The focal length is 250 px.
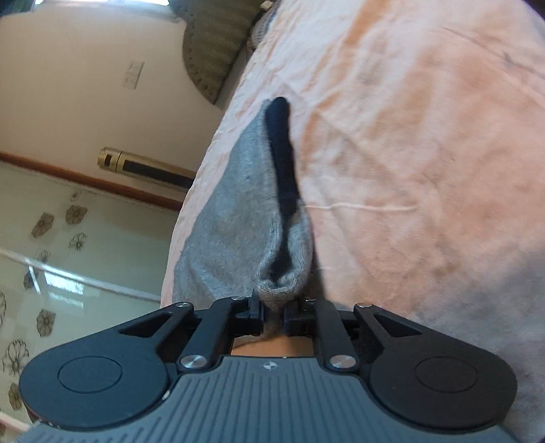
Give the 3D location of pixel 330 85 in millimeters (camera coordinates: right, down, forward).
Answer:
(48, -113, 173)

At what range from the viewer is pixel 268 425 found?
0.036 m

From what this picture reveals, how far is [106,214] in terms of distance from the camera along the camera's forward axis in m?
1.370

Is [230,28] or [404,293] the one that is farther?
[230,28]

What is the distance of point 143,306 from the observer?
1043 mm

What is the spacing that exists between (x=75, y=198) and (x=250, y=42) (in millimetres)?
1403

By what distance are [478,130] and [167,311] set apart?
0.458 ft

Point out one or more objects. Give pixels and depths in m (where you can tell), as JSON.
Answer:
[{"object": "patterned tiled floor", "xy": [68, 256], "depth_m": 1.016}, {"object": "pink sheet", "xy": [426, 153], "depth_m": 0.093}, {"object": "black band", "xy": [283, 160]}]

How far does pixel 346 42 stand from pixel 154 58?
54.62 inches

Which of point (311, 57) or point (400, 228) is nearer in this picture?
point (400, 228)

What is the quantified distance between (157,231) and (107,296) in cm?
61.7

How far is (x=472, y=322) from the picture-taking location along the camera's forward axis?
6.0 centimetres

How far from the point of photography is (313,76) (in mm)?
205

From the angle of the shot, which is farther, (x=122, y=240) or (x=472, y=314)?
(x=122, y=240)

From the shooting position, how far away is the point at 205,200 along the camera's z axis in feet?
1.763

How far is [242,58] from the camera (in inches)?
45.83

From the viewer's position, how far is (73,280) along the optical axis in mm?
917

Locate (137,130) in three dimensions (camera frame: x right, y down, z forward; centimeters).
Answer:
(-79.3, -58.8, 129.8)
